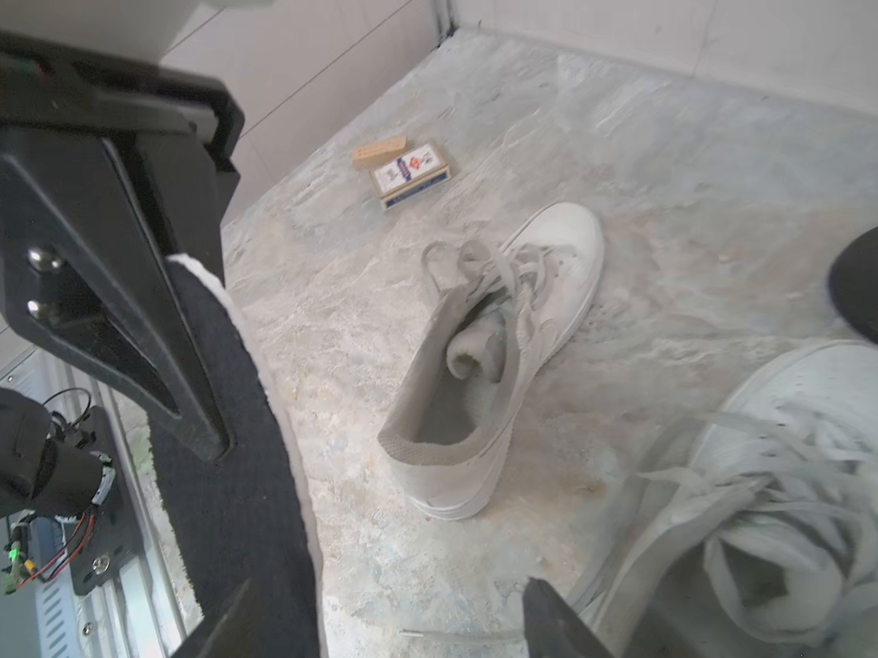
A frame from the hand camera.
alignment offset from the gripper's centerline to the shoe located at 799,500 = right: 17.2 centimetres, then down: 3.3 centimetres
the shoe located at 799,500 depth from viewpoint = 16.8 centimetres
